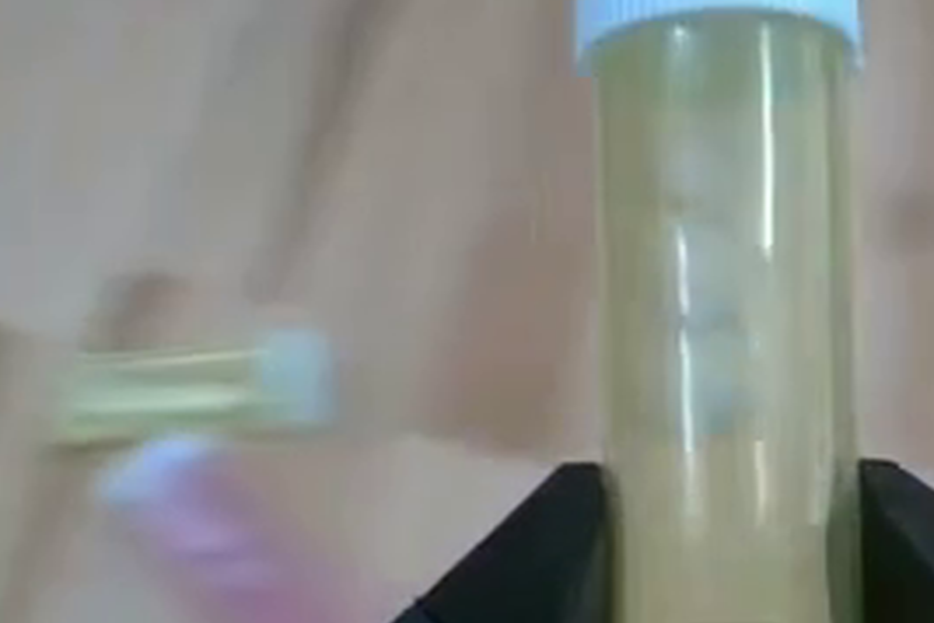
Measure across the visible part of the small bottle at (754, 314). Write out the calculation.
True span: about 2.1 cm
Edges: (604, 315), (849, 314)
Span in the image = sqrt((849 - 604)^2 + (315 - 314)^2) = 245 px
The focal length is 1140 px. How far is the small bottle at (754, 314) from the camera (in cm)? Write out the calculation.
Distance = focal length * true span / span in the image = 1140 * 2.1 / 245 = 9.8 cm
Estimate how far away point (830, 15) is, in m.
0.098
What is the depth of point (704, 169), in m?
0.095
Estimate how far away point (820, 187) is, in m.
0.097
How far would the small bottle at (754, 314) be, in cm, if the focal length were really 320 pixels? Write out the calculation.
Distance = focal length * true span / span in the image = 320 * 2.1 / 245 = 2.7 cm
